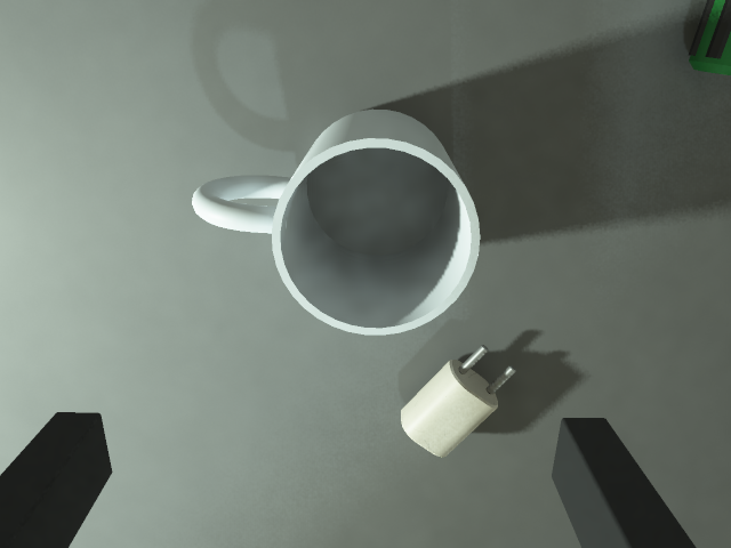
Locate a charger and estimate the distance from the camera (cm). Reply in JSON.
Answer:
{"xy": [451, 405], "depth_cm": 28.4}

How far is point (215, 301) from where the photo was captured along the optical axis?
0.295m

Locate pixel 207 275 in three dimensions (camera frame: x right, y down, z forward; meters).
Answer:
(-0.080, 0.001, 0.289)

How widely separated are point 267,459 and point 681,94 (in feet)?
0.926

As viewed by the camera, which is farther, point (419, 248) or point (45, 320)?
point (45, 320)

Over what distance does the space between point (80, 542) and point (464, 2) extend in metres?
0.381

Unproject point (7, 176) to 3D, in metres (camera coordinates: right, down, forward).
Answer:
(-0.170, -0.046, 0.272)

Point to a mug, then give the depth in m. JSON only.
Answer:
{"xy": [362, 224], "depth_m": 0.272}

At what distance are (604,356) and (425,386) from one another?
0.096 metres

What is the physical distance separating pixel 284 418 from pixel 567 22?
0.242m

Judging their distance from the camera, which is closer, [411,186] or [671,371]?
[411,186]

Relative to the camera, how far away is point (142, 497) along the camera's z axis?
346 millimetres

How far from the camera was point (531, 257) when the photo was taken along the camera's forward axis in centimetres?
28.1

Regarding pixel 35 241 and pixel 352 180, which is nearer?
pixel 352 180

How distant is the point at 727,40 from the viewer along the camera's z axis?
8.78 inches

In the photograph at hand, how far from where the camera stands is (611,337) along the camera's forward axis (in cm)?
29.6

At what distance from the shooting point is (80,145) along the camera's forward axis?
0.265m

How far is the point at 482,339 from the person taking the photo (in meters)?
0.299

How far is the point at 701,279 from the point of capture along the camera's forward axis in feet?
0.927
